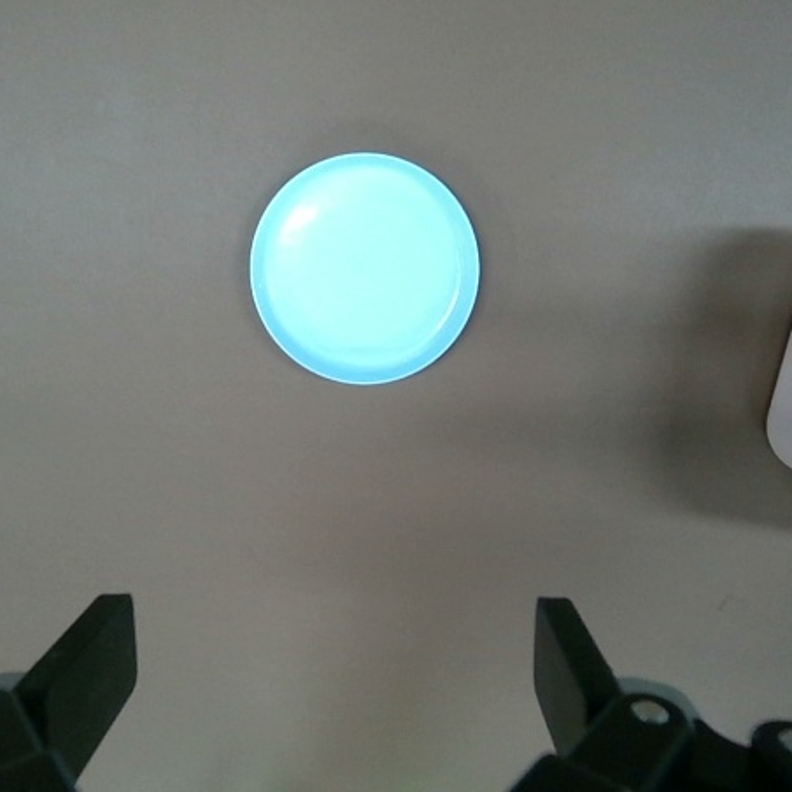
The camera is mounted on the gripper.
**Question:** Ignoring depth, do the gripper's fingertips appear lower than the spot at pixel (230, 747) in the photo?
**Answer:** No.

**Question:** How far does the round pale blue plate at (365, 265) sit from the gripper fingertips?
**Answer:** From the end effector fingertips to the round pale blue plate at (365, 265) it is 0.428 meters.

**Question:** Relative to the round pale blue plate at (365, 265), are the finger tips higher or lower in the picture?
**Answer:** The finger tips are lower in the picture.

